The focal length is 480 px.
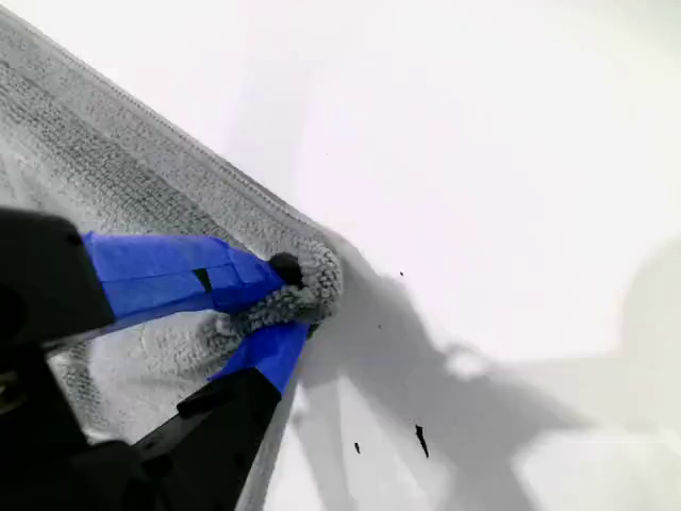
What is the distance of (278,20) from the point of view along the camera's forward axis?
13.7cm

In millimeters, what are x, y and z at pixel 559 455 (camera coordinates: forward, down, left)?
(123, 51, -55)

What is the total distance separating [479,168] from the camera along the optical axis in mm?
120

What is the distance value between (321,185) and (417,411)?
7.0 centimetres

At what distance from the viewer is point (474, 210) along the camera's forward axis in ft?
0.401

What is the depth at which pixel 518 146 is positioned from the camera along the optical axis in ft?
0.381

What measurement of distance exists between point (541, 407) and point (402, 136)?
78 mm

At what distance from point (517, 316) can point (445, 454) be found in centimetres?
4.5

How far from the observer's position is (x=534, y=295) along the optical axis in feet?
0.392

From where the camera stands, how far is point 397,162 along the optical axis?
0.421 ft

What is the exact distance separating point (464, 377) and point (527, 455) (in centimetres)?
2.5

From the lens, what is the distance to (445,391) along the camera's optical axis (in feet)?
0.433

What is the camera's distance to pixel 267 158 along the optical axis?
14.3cm

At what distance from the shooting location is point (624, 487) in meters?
0.118

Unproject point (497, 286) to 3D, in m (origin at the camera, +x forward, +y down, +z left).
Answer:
(0.123, 0.008, -0.039)

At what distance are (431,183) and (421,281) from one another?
26mm

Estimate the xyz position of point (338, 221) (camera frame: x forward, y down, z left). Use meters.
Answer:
(0.137, -0.009, 0.002)

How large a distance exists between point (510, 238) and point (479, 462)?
6.2 cm
